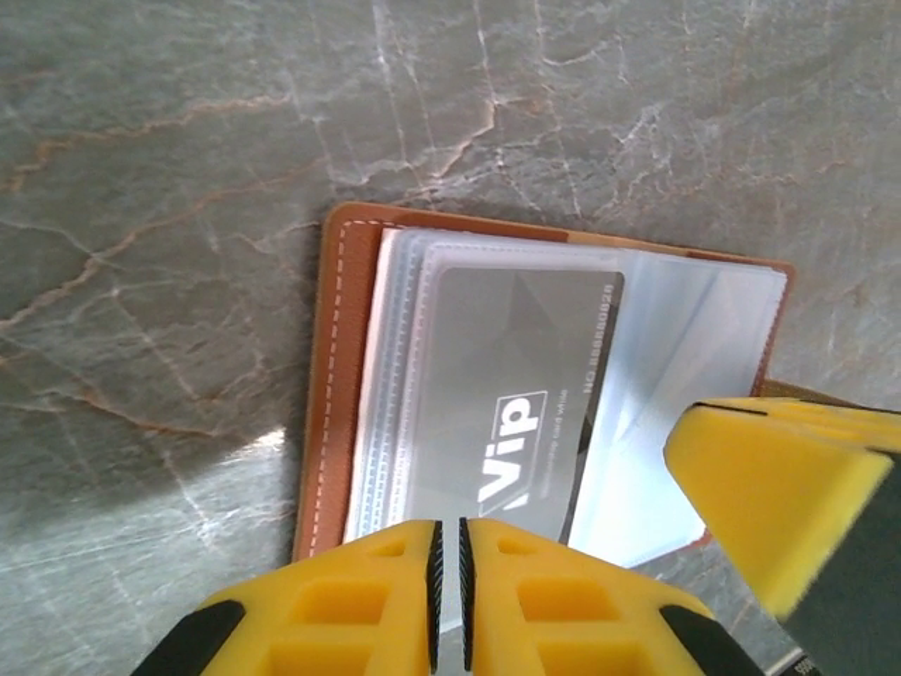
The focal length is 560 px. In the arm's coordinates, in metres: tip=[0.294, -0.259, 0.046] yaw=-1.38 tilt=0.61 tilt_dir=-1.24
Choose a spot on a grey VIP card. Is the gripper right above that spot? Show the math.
Grey VIP card: at (514, 341)
Where the gripper would land: (387, 480)
Gap right in the image ≈ 0.031 m
Gap up in the image ≈ 0.023 m
Image right, in the arm's axes = (cos(yaw), sin(yaw)) = (cos(-1.38), sin(-1.38)) = (0.190, -0.982)
Image up, in the arm's axes = (-sin(yaw), cos(yaw)) = (0.982, 0.190)
Move = gap right × image right + gap up × image up = 0.031 × (0.190, -0.982) + 0.023 × (0.982, 0.190) = (0.028, -0.026) m
New position = tip + move = (0.294, -0.259) + (0.028, -0.026) = (0.322, -0.285) m
Length of the move = √(0.028² + (-0.026)²) = 0.038 m
Lined up (within 0.02 m)? 0.038 ≥ 0.02, so no
